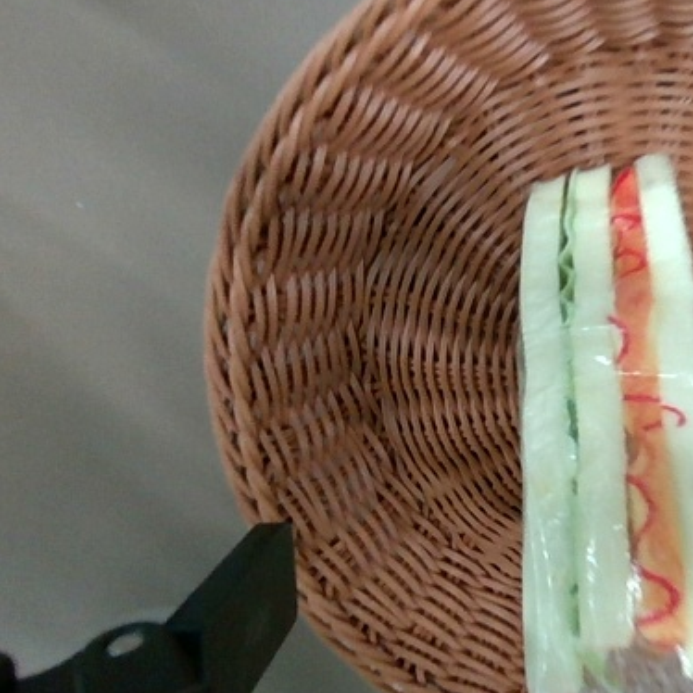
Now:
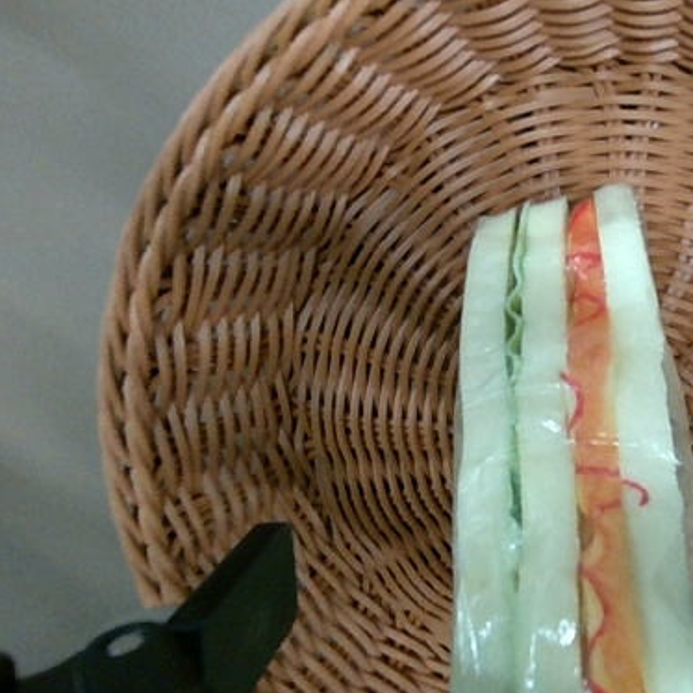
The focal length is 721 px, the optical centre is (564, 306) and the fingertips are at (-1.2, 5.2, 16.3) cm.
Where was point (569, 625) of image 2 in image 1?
[621, 520]
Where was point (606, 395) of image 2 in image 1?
[649, 335]
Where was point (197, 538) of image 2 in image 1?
[285, 463]
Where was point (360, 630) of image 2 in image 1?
[422, 549]
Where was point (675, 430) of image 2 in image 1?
out of view
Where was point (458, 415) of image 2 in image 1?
[517, 355]
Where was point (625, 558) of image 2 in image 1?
[666, 467]
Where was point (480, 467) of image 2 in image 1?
[542, 395]
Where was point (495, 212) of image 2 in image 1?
[546, 178]
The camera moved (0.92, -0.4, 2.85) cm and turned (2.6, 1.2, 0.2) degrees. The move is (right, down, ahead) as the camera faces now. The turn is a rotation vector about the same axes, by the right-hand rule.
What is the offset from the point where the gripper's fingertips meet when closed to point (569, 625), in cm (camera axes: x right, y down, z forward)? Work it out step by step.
In image 1: (621, 520)
Lens distortion: small
Without the rotation = (621, 520) rotated by (-2.6, -1.2, -0.2) degrees = (607, 556)
Disparity in y = 556 − 625 = -69 px
Pixels from centre = 556 − 306 = 250 px
Depth = (focal length × move down − pixels from centre × move ahead) / disparity = (721 × (-0.4) − 250 × 2.85) / (-69) = (-288.4 − 712.5) / (-69) = -1000.9 / (-69) = 14.5 cm
Right of the camera = (x − centre x) × depth / focal length = (569 − 564) × 14.5 / 721 = 0.1 cm
Down from the camera = (y − centre y) × depth / focal length = (625 − 306) × 14.5 / 721 = 6.4 cm
From the fingertips = (right, down, depth) − fingertips = (0.1, 6.4, 14.5) − (-1.2, 5.2, 16.3) = (1.3, 1.2, -1.8) cm
Would closing now pinch that exact spot? yes
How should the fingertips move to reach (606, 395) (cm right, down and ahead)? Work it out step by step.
In image 1: (649, 335)
Lens distortion: small
Without the rotation = (649, 335) rotated by (-2.6, -1.2, -0.2) degrees = (634, 367)
Disparity in x = 634 − 606 = 28 px
Pixels from centre = 634 − 564 = 70 px
Depth = (focal length × move right − pixels from centre × move ahead) / disparity = (721 × 0.92 − 70 × 2.85) / 28 = (663.32 − 199.5) / 28 = 463.82 / 28 = 16.6 cm
Right of the camera = (x − centre x) × depth / focal length = (606 − 564) × 16.6 / 721 = 1.0 cm
Down from the camera = (y − centre y) × depth / focal length = (395 − 306) × 16.6 / 721 = 2.0 cm
From the fingertips = (right, down, depth) − fingertips = (1.0, 2.0, 16.6) − (-1.2, 5.2, 16.3) = (2.2, -3.2, 0.3) cm
Would closing now pinch that exact spot? no
